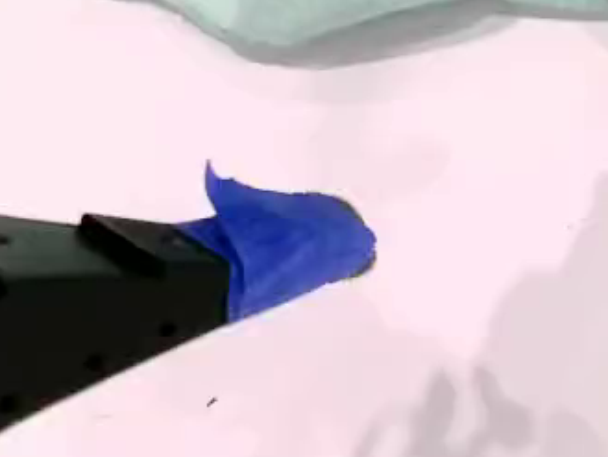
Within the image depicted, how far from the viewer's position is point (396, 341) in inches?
8.17

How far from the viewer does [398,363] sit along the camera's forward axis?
206 millimetres

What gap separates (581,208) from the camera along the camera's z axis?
0.565ft

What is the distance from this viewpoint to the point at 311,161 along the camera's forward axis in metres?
0.234

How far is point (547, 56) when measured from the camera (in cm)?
18.1

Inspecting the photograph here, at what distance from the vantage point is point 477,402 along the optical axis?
18.7 centimetres

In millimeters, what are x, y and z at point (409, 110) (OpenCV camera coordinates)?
(30, -34, 210)

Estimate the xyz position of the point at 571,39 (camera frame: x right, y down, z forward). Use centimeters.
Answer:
(6.6, -4.7, 17.6)

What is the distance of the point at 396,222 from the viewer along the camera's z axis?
0.210 metres

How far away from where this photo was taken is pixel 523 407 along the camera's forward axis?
0.582 ft

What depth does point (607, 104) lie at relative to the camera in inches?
6.71

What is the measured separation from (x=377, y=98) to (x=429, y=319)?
0.067 m

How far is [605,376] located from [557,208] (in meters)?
0.043

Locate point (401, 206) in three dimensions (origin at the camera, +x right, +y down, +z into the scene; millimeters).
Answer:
(28, -6, 209)

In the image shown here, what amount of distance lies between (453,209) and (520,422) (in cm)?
6.0
